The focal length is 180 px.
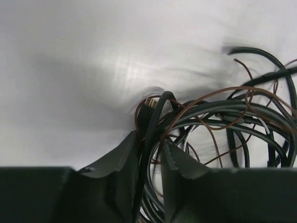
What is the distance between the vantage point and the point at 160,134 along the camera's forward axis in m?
0.13

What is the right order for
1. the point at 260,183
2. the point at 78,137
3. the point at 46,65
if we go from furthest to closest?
the point at 78,137 → the point at 46,65 → the point at 260,183

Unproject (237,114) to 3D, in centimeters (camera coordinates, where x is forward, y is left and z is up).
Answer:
(14.7, -7.7, 0.1)

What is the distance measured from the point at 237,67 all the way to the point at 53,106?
164 millimetres

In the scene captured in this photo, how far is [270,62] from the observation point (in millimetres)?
179

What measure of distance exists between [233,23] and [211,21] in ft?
0.07

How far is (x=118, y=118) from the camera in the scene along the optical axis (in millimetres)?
148

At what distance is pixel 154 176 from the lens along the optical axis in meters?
0.17

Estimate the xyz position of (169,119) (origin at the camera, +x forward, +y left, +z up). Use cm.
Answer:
(13.6, -1.9, -0.2)

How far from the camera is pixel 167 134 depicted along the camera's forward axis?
0.420 ft

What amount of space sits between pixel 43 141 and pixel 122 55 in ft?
0.29

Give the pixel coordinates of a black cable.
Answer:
[151,116]

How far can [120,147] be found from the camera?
0.10 meters

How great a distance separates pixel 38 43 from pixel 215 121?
14.1 cm

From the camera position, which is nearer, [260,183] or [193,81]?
[260,183]

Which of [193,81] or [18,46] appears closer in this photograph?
[18,46]

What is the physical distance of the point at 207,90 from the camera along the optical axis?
16.6 centimetres

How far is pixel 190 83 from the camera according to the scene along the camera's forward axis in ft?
0.52
